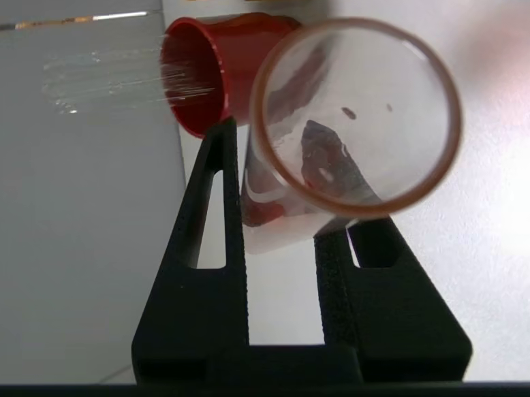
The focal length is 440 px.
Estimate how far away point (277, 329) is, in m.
0.464
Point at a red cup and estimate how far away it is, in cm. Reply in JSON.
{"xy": [216, 48], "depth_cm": 26.3}
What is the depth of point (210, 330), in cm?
7.0
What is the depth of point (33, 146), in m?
0.424
